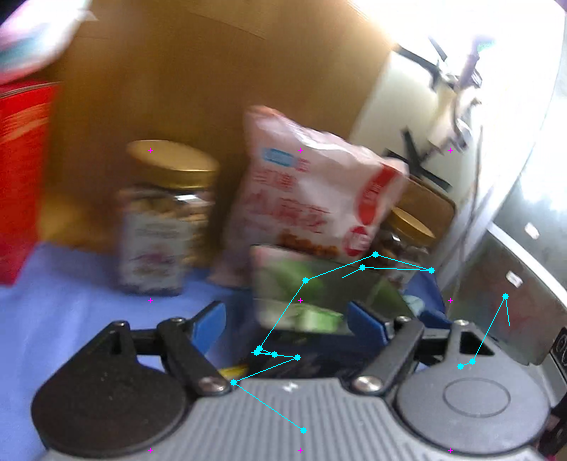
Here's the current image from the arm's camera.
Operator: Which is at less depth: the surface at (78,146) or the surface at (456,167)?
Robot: surface at (78,146)
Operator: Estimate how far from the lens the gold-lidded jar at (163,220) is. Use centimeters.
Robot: 22.9
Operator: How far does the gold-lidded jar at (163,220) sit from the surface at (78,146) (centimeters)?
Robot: 16.4
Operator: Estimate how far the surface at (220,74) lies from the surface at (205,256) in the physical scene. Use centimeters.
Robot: 24.2
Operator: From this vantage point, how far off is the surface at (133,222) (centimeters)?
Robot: 21.5
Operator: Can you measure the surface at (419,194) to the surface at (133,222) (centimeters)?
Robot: 46.0
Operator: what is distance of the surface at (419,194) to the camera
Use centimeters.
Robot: 45.0
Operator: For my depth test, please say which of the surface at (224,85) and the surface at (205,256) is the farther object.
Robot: surface at (205,256)
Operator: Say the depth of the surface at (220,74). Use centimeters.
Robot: 24.6
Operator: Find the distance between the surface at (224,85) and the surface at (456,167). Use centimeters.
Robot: 49.6
